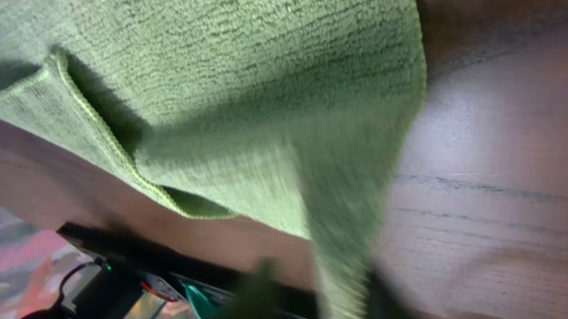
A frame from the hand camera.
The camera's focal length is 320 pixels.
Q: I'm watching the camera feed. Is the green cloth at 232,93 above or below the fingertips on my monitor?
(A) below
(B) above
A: (B) above
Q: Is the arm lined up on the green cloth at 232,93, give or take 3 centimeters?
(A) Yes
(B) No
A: (B) No
